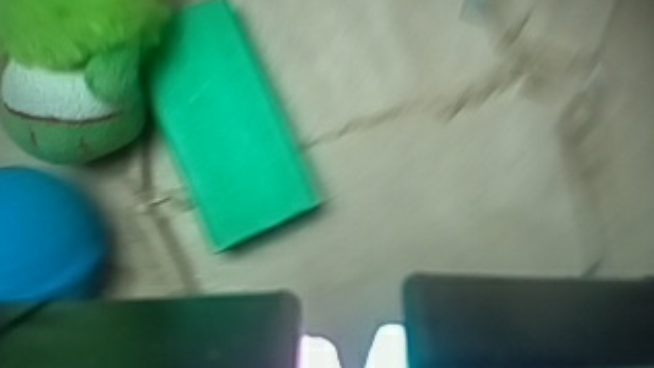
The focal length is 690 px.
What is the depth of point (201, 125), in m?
0.170
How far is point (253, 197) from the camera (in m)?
0.169
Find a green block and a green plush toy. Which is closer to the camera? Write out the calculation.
Green block: at (222, 118), depth ≈ 17.1 cm
Green plush toy: at (65, 3), depth ≈ 14.6 cm
Comparison: 14.6 < 17.1
Closer: green plush toy
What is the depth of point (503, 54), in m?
0.178
